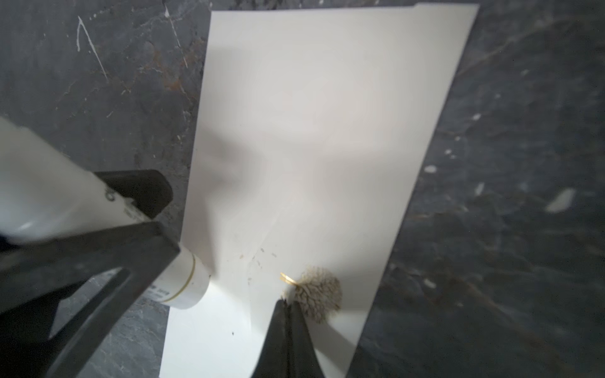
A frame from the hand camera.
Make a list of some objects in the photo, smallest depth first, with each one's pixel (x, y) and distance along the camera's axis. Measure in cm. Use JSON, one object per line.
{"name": "white paper sheet", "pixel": [315, 129], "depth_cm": 8.7}
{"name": "beige textured ball", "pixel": [318, 292], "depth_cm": 9.1}

